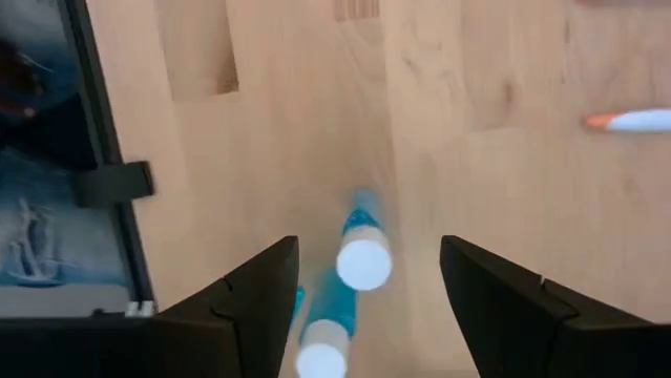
point (215, 278) range from camera (millimetres) = 248
distance point (524, 181) to point (215, 278) (millimetres) = 224
point (359, 296) camera distance (millimetres) = 238
